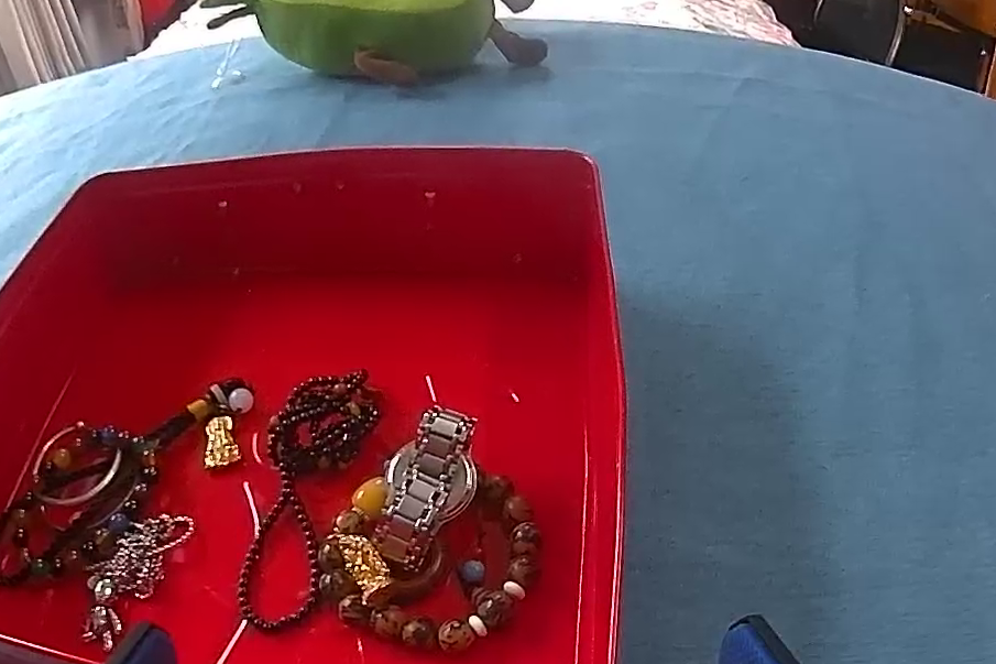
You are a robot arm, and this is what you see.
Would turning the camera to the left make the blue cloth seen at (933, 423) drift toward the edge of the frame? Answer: Yes
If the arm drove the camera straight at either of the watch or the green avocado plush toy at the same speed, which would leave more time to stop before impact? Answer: The green avocado plush toy
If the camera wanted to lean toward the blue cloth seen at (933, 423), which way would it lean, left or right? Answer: Right
